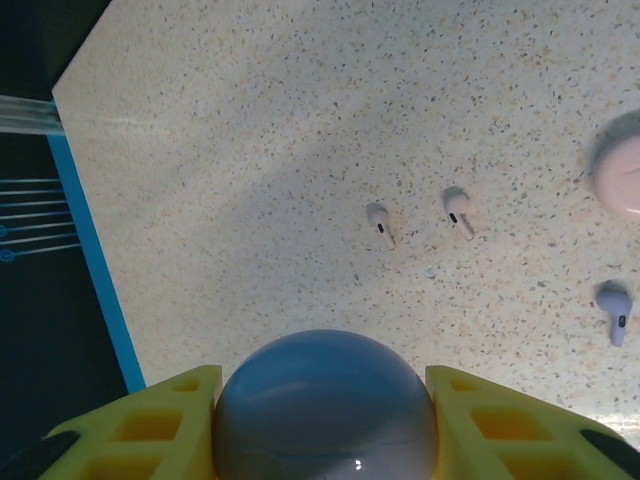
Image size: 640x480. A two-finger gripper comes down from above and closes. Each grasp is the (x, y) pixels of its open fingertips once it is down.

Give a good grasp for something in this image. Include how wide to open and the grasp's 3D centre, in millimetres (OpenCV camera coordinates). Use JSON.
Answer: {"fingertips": [[435, 221], [488, 212]], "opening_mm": 36, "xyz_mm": [96, -19, 270]}

